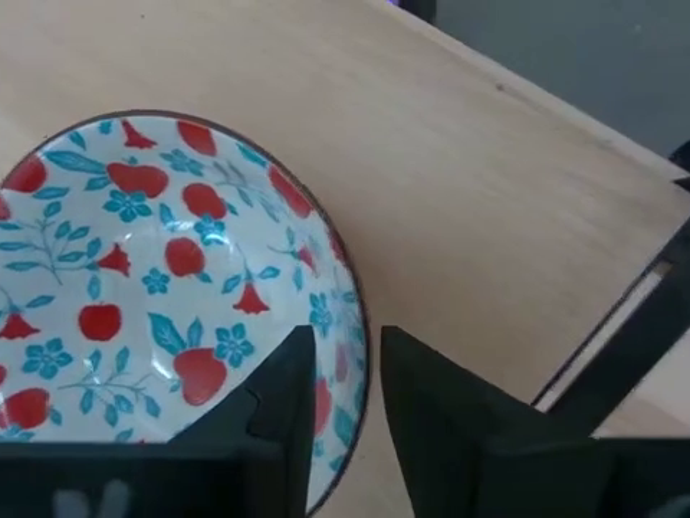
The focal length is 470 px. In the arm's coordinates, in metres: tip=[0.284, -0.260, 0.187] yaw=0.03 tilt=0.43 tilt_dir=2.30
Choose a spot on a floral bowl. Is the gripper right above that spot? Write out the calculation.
Floral bowl: pixel (154, 259)
Going straight down, the gripper lands at: (348, 342)
Gap right in the picture: about -0.069 m
Gap up in the picture: about 0.018 m
Picture right, in the arm's axes = (cos(yaw), sin(yaw)) = (cos(0.03), sin(0.03)) = (1.000, 0.030)
Picture up, in the arm's axes = (-sin(yaw), cos(yaw)) = (-0.030, 1.000)
Move = gap right * picture right + gap up * picture up = -0.069 * (1.000, 0.030) + 0.018 * (-0.030, 1.000) = (-0.070, 0.016) m
New position = tip + move = (0.284, -0.260) + (-0.070, 0.016) = (0.214, -0.244) m
Distance to move = sqrt((-0.070)^2 + 0.016^2) = 0.072 m
Lined up (within 0.02 m)? 0.072 >= 0.02, so no
